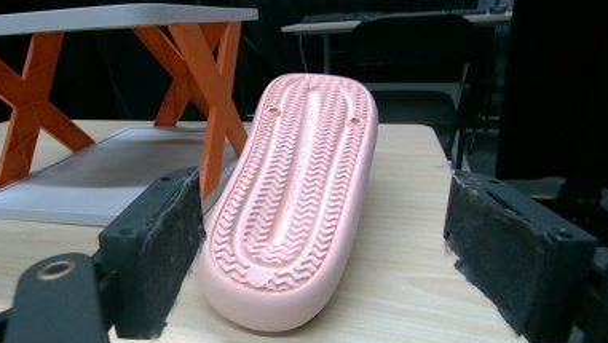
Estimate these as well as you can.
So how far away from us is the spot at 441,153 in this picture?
~424 millimetres
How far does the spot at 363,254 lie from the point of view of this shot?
~256 millimetres
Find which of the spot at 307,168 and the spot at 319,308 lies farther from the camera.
the spot at 307,168
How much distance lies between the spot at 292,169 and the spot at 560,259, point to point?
~170 millimetres
